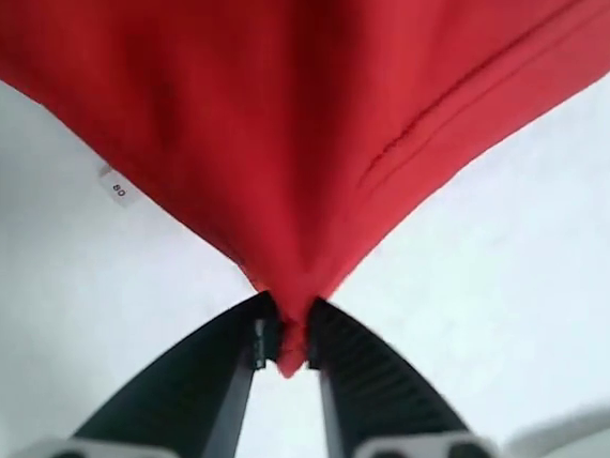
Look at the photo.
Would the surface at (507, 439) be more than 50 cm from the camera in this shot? No.
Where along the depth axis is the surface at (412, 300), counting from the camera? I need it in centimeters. Roughly 18.8 cm.
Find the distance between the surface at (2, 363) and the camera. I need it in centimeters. Roughly 20.4 cm.
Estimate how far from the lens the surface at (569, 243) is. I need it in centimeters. Roughly 17.8 cm.
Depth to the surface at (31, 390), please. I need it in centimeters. Roughly 21.0 cm.
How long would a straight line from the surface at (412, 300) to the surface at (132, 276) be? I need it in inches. Roughly 4.3 in.
